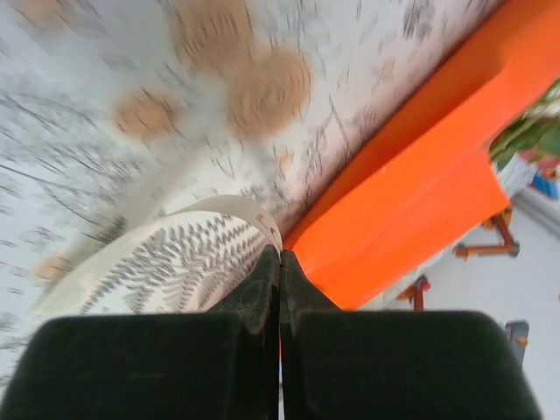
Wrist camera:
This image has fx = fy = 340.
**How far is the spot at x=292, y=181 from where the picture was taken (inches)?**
8.3 inches.

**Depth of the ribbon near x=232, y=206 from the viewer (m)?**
0.182 meters.

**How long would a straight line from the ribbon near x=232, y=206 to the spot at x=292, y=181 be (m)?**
0.047 meters.

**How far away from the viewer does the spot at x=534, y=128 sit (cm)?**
32.6 centimeters.

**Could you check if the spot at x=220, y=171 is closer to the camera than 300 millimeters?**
Yes.

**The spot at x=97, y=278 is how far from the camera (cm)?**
16.8 centimeters.

